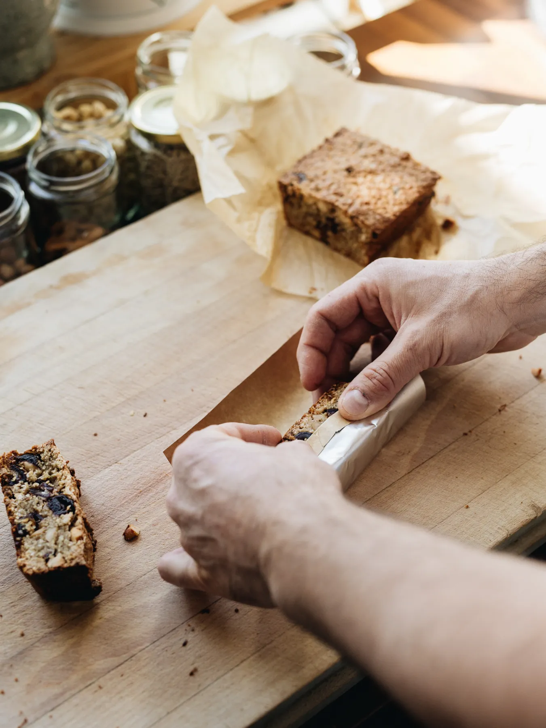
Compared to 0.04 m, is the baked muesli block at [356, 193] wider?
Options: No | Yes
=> Yes
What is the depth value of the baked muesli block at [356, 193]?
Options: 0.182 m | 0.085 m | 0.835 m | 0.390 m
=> 0.835 m
